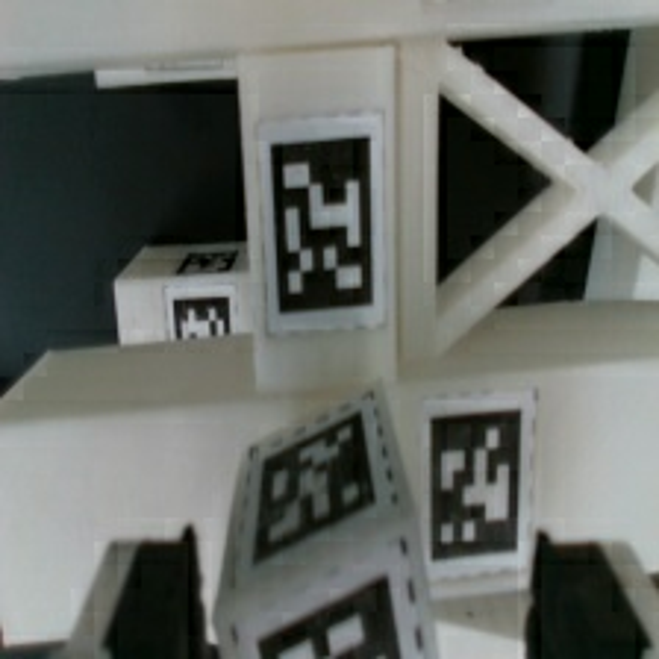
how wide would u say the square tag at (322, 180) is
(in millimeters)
24 millimeters.
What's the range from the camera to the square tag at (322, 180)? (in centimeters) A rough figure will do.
9 centimeters.
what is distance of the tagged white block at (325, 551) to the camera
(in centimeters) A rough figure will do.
7 centimeters.
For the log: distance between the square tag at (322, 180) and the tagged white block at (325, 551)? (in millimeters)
43 millimeters.
